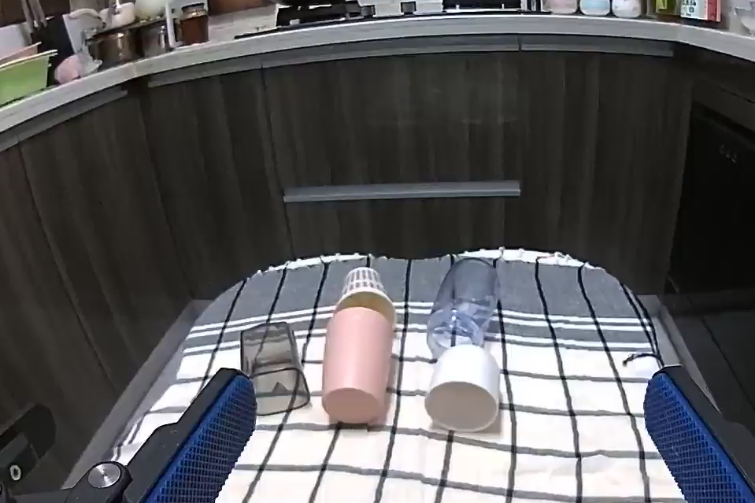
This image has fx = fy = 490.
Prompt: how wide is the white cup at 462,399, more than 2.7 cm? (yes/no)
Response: Yes

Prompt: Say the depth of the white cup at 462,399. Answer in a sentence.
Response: Its depth is about 42.0 cm.

